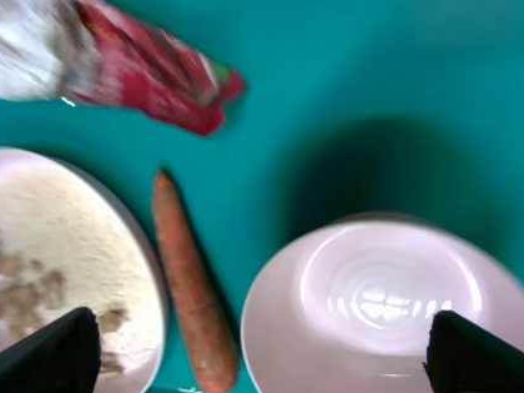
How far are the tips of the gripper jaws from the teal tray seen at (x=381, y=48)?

13.7cm

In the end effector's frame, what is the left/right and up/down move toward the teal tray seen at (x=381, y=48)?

Right by 5.2cm; up by 5.1cm

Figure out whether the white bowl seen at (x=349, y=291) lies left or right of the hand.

Right

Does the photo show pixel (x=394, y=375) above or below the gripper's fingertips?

Below

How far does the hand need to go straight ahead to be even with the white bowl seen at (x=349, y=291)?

8.8cm

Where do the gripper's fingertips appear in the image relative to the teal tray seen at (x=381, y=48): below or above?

Below

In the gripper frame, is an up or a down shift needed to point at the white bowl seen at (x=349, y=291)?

Down

